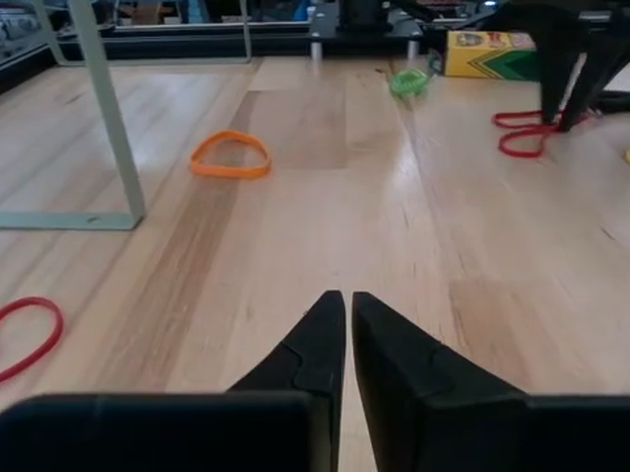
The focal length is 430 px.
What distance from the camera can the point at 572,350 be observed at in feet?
0.528

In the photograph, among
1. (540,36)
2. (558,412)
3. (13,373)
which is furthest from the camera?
(540,36)

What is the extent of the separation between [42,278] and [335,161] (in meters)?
0.181

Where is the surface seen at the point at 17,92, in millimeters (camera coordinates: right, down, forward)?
(-300, -145, 422)

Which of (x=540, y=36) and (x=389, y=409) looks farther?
(x=540, y=36)

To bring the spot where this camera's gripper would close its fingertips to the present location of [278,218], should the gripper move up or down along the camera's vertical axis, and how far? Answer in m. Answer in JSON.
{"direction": "up", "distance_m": 0.030}

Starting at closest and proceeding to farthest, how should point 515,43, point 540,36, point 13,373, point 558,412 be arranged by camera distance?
1. point 558,412
2. point 13,373
3. point 540,36
4. point 515,43

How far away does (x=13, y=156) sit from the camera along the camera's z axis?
30.8 cm

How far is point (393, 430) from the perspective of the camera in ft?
0.235

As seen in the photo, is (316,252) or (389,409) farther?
(316,252)

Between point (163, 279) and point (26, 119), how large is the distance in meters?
0.272

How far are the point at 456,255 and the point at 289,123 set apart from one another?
0.609 feet

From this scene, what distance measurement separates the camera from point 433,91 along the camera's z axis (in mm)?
386

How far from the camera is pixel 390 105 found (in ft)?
1.191

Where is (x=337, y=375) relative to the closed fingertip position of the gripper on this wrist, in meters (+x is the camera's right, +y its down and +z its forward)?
(-0.005, 0.002, -0.041)

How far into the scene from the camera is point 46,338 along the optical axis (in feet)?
0.563

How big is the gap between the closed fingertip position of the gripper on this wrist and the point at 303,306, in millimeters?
75

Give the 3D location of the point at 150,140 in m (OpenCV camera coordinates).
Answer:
(-0.126, -0.072, 0.322)

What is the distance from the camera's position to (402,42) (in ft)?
1.535

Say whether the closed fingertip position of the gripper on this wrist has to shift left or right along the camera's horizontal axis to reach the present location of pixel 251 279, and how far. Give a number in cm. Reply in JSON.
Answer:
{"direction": "left", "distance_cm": 3.8}

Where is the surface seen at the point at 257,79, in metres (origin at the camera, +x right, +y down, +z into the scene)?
(-0.058, -0.158, 0.429)

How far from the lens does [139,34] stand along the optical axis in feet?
1.709

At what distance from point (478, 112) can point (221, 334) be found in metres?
0.283

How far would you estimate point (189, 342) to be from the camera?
16.9 cm

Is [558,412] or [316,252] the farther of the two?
[316,252]

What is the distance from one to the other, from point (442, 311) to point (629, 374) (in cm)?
6.8

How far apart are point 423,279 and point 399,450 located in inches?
5.13
